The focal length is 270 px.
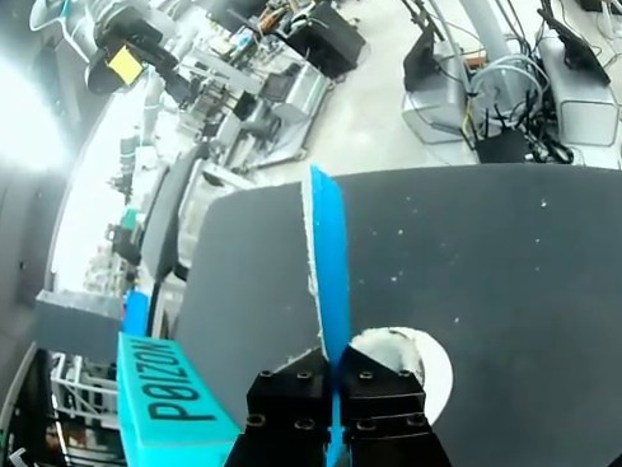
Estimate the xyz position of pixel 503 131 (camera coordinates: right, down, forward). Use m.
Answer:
(0.672, -0.385, 0.733)

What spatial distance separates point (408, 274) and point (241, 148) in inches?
116.99

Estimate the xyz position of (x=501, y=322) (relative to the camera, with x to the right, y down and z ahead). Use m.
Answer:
(0.128, 0.058, 0.141)

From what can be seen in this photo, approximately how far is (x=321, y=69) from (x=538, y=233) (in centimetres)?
223.1

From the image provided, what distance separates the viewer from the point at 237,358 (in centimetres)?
35.7

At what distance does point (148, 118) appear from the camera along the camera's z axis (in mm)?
1117

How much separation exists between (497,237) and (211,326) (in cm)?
45.8

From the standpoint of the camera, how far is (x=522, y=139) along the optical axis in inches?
26.52

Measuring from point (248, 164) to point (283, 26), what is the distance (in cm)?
129.5

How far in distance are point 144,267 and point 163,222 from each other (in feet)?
1.544

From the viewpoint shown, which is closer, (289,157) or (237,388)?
(237,388)

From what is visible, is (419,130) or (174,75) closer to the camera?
(174,75)

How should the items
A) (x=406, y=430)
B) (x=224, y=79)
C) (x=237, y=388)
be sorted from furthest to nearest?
(x=224, y=79), (x=237, y=388), (x=406, y=430)

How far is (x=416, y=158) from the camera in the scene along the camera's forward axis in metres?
1.135

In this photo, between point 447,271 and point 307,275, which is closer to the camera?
point 447,271

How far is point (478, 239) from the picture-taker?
0.173 meters

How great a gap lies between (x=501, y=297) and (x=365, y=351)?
0.102 metres

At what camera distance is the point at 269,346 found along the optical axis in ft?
1.017

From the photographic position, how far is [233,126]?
9.694 feet

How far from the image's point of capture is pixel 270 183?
6.781ft

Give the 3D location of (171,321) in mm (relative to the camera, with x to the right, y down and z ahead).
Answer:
(-978, 579, 1604)

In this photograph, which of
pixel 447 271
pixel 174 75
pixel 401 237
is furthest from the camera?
pixel 174 75

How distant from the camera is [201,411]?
0.316 m
